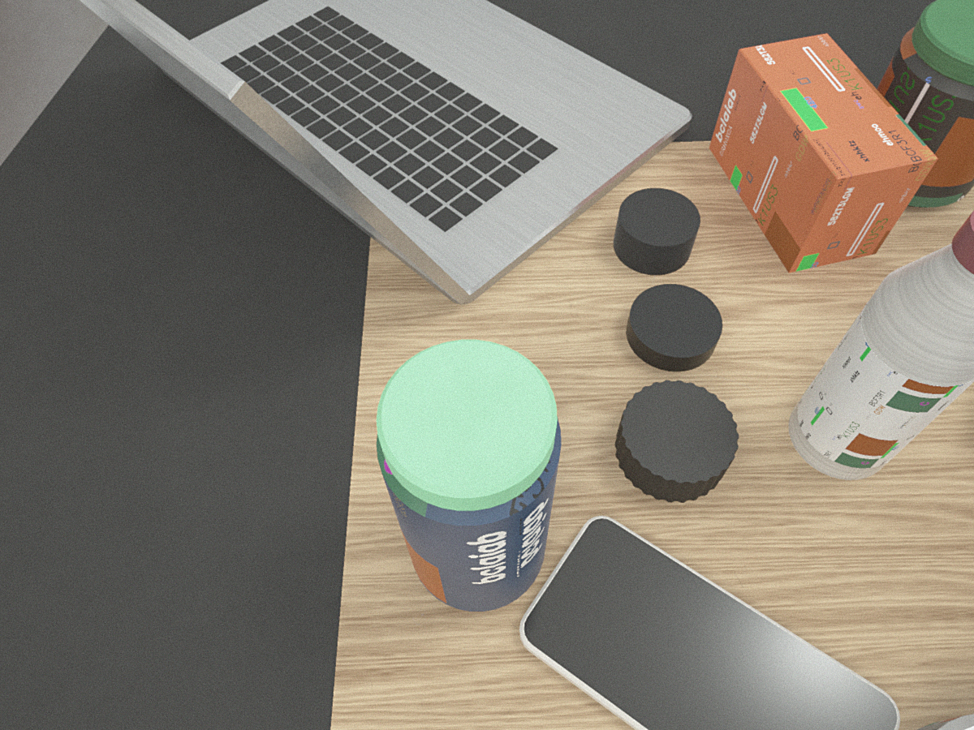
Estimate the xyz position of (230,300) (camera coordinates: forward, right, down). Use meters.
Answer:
(0.456, -0.164, -0.041)

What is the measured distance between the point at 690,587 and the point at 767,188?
264 mm

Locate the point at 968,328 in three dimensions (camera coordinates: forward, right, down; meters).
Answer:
(0.278, 0.187, -0.014)

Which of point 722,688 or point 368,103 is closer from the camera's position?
point 722,688

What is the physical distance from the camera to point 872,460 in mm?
360

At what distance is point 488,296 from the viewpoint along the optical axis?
17.85 inches

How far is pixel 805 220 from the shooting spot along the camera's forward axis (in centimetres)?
42.8

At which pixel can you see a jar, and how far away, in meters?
[471,469], 0.234 meters

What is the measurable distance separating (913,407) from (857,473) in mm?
70

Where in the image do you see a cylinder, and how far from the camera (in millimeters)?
(656, 231), 444 millimeters

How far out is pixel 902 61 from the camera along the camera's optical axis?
436 millimetres

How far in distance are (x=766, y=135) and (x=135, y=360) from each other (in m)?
0.414

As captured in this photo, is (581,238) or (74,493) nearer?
(74,493)

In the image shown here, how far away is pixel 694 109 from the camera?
1.802 ft

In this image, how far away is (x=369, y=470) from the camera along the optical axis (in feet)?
1.277

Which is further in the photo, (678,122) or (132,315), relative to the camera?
(678,122)

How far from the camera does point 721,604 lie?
0.339 meters

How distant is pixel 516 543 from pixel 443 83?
40.2 cm

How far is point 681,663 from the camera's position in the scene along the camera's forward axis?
0.325 m
